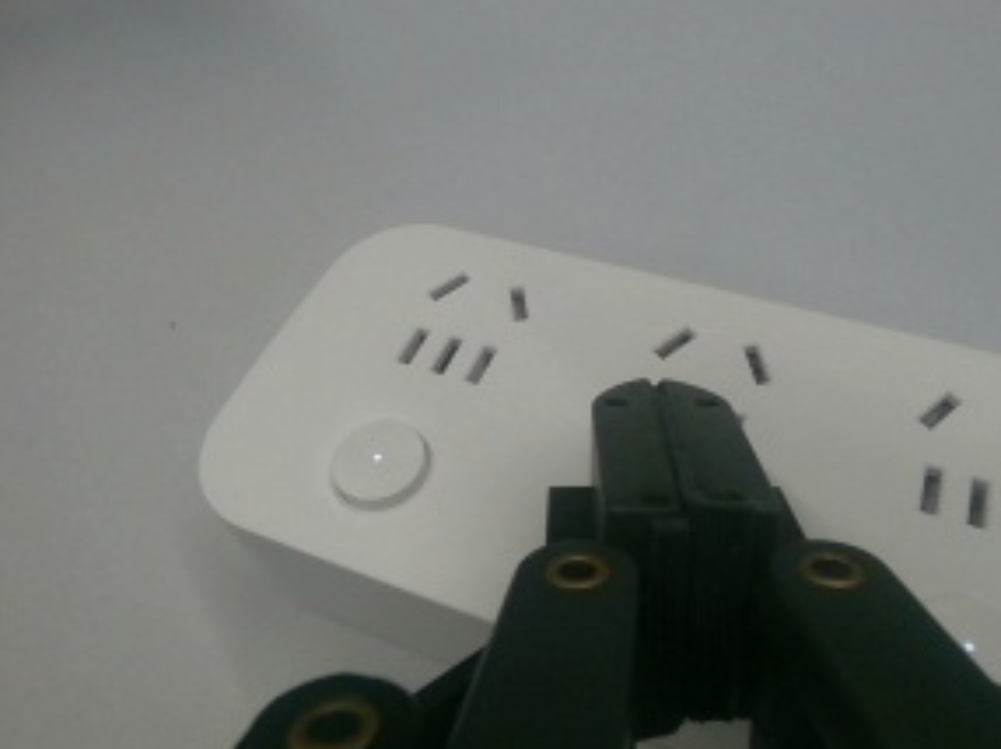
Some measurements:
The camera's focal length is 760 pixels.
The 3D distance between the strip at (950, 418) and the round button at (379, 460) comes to 9 centimetres.
